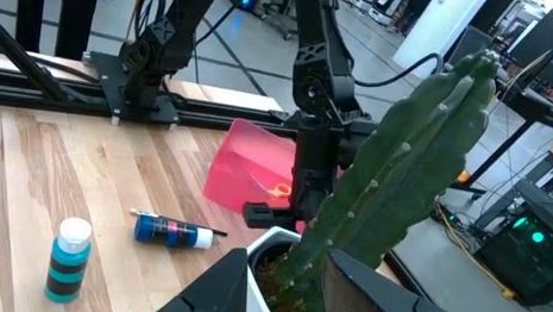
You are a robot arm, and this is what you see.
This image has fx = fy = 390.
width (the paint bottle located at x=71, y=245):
32 mm
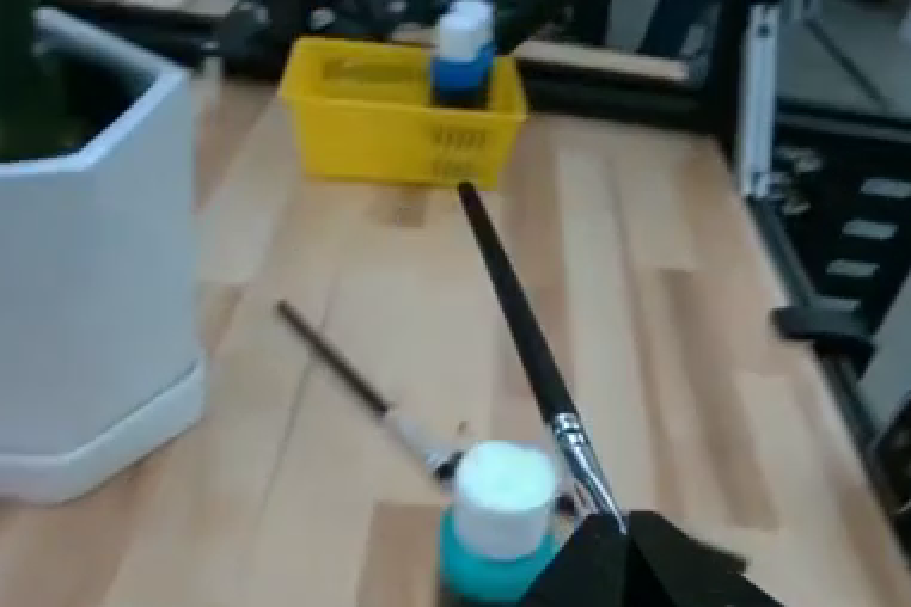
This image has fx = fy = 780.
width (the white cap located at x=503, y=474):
25 mm
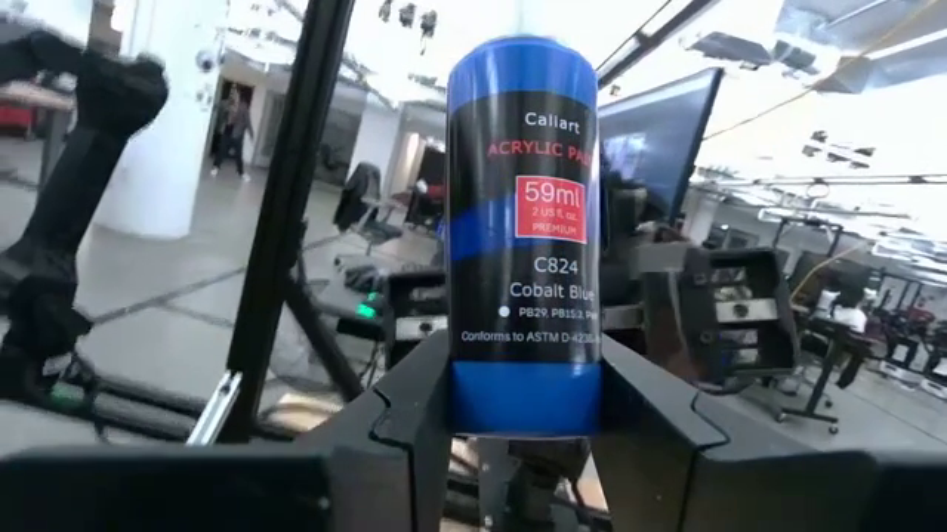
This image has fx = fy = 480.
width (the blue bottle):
30 mm
